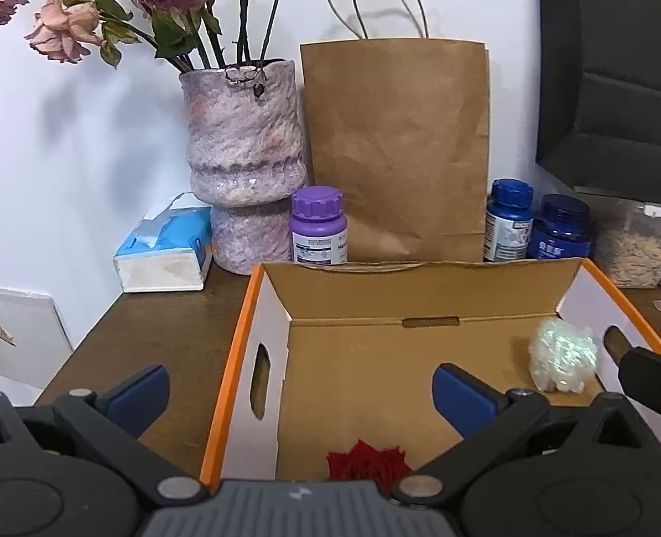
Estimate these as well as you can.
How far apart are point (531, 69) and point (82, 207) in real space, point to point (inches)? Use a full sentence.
The direct distance between point (531, 69) and point (82, 207) works out to 27.6 inches.
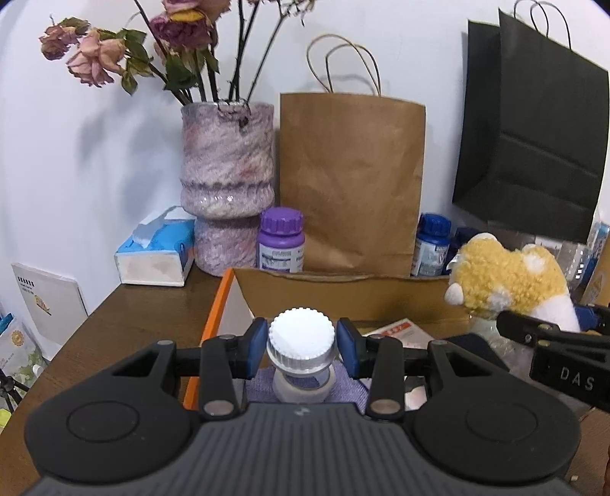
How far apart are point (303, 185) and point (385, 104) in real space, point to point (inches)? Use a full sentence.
The direct distance between point (303, 185) and point (385, 104) works out to 6.3 inches.
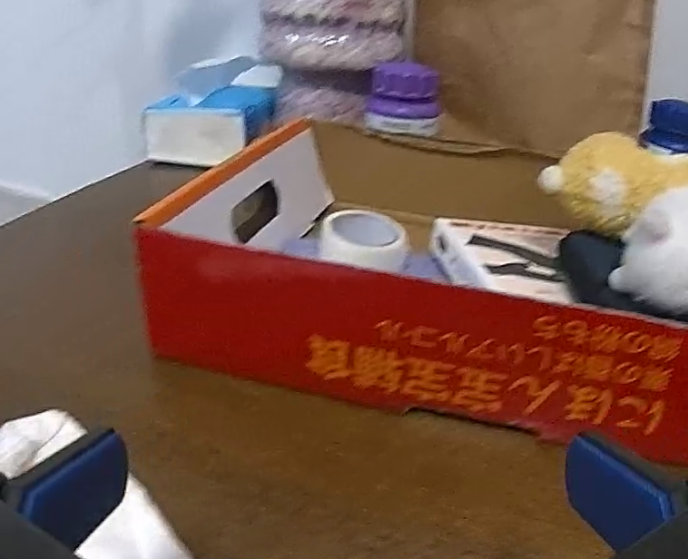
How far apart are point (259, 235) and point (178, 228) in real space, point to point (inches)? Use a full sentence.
The direct distance between point (259, 235) and point (178, 228) works out to 3.4 inches.
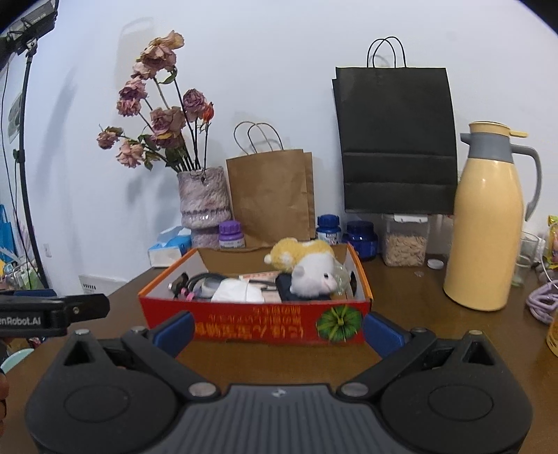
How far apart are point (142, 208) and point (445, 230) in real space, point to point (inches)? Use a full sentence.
The direct distance between point (142, 208) and point (445, 230) works out to 37.4 inches.
